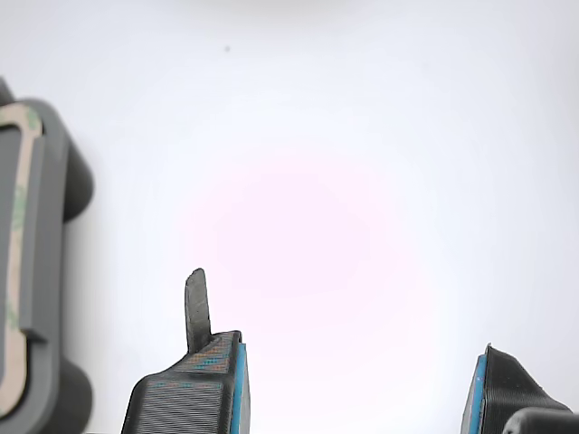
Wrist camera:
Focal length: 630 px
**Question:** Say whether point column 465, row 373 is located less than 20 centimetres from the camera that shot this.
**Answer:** No

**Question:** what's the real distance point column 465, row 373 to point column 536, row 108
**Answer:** Around 16.3 centimetres

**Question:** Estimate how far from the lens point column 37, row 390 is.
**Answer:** Around 22.4 centimetres

